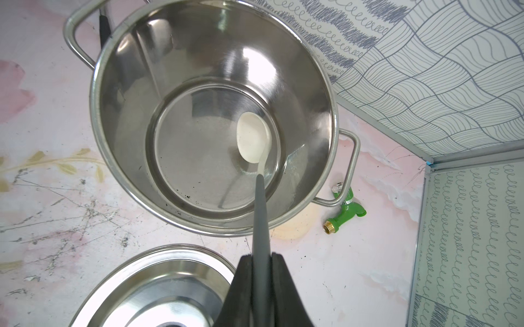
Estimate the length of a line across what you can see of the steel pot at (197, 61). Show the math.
Physical span ~ 26.2 cm
Opposite edges: (96, 140), (324, 70)
Span in pixels = sqrt((324 - 96)**2 + (140 - 70)**2) = 239 px
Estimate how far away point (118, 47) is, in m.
0.181
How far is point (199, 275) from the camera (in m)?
0.299
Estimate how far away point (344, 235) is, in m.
0.394
